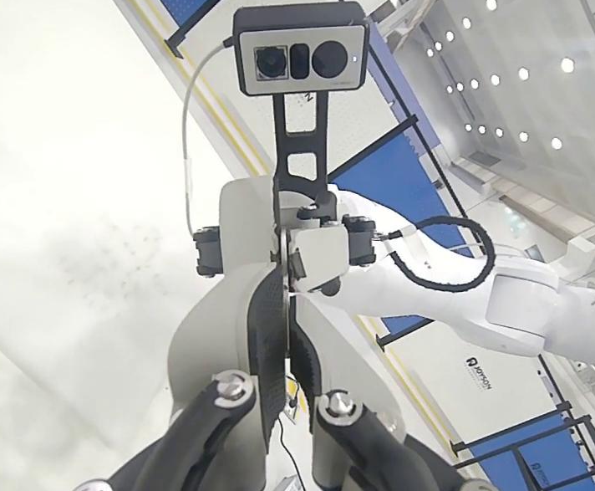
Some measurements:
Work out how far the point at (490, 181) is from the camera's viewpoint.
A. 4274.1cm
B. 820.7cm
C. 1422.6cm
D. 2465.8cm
B.
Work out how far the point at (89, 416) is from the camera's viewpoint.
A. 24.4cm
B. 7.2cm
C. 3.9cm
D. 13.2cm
A.
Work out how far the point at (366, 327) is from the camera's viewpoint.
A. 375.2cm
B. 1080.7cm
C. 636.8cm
A.
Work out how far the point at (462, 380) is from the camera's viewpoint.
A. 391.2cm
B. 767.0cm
A.
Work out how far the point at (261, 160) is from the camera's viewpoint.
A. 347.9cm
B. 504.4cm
A.
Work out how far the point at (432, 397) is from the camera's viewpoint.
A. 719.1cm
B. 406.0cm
B.
